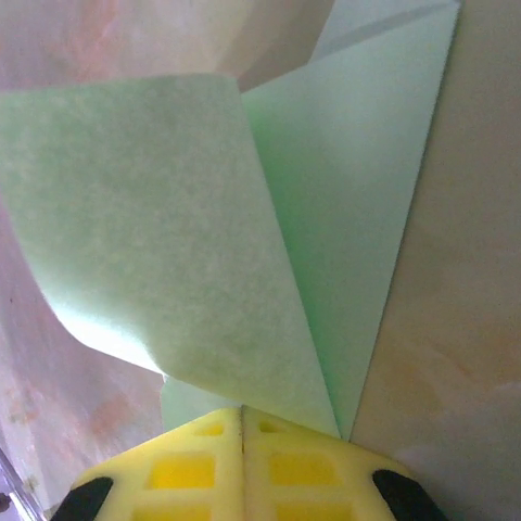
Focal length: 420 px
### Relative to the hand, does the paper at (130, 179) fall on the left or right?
left

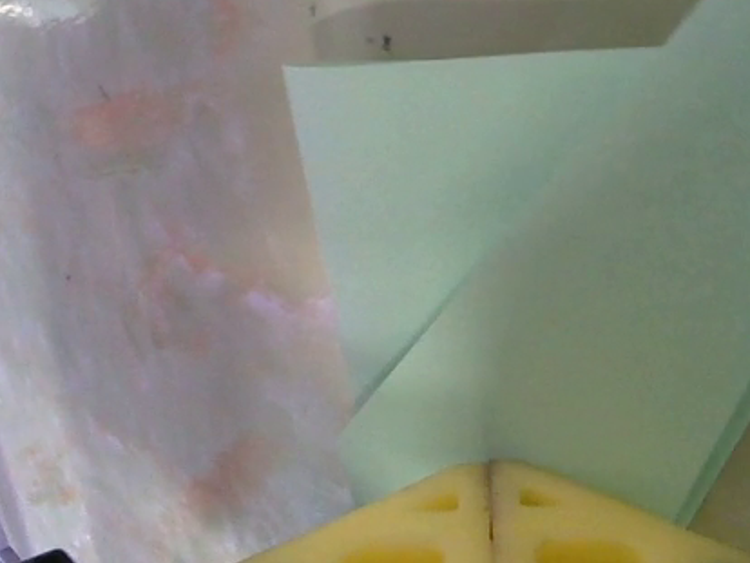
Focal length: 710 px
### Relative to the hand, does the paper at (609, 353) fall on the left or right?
right

